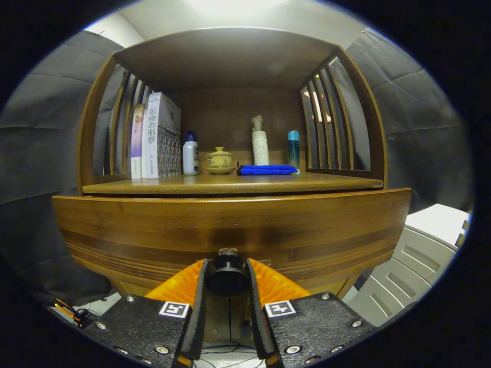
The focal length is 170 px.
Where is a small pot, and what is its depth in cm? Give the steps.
Location: (220, 159)
Opposite edges: (206, 157), (231, 156)
Size in pixels = √((231 − 206)² + (157 − 156)²) = 25 px
True size ≈ 8.1 cm
Depth = focal length × true size ÷ size in pixels = 170 × 8.1 ÷ 25 = 55.1 cm
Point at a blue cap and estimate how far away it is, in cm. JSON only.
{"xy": [191, 137], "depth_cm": 48.7}
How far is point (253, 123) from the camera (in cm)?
55.2
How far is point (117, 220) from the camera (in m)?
0.165
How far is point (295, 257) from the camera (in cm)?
16.1
